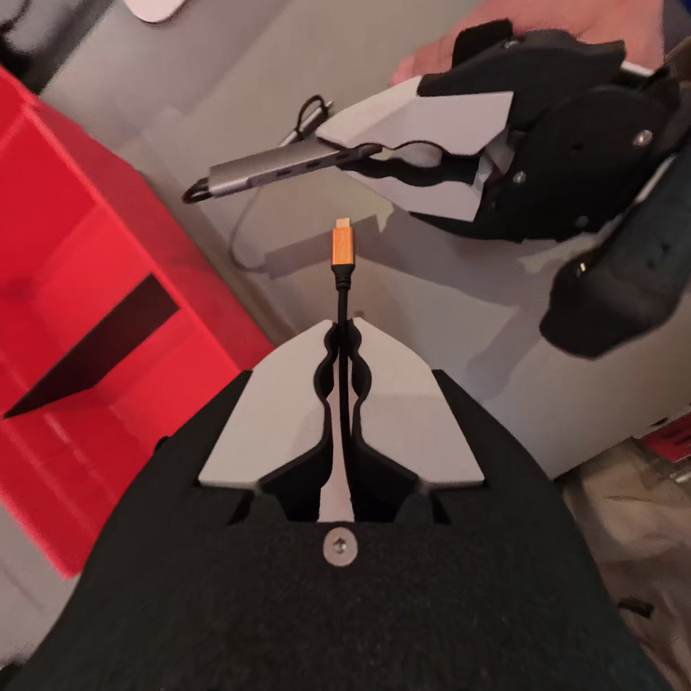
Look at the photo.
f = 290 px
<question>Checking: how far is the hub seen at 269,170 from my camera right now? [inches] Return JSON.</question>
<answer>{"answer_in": 6.6}</answer>
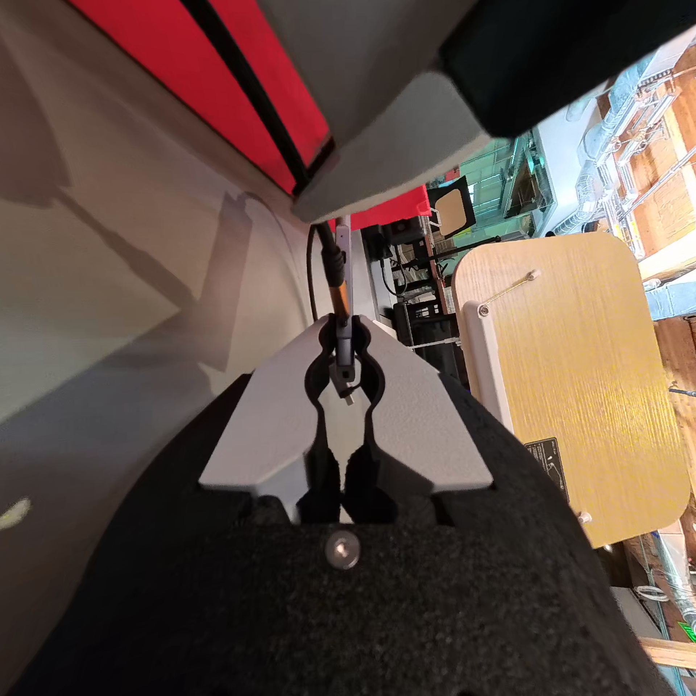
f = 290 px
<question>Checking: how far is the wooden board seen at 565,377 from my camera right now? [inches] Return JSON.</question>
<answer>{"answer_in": 12.8}</answer>
